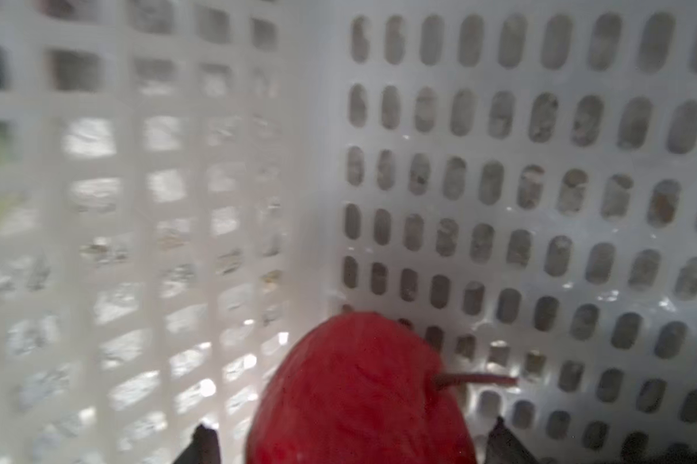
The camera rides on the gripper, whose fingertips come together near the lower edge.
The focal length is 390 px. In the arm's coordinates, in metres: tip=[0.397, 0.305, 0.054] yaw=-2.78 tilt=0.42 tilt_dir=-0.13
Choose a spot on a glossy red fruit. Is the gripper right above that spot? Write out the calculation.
Glossy red fruit: pixel (357, 450)
Going straight down, the gripper lands at: (349, 449)
Gap right in the image ≈ 0.005 m
Gap up in the image ≈ 0.007 m
Image right, in the arm's axes = (cos(yaw), sin(yaw)) = (cos(-2.78), sin(-2.78)) = (-0.935, -0.354)
Image up, in the arm's axes = (-sin(yaw), cos(yaw)) = (0.354, -0.935)
Move = gap right × image right + gap up × image up = 0.005 × (-0.935, -0.354) + 0.007 × (0.354, -0.935) = (-0.002, -0.008) m
Goal = tip + move = (0.397, 0.305) + (-0.002, -0.008) = (0.395, 0.297) m
Distance to move = √((-0.002)² + (-0.008)²) = 0.008 m
Lined up (within 0.02 m)? 0.008 < 0.02, so yes
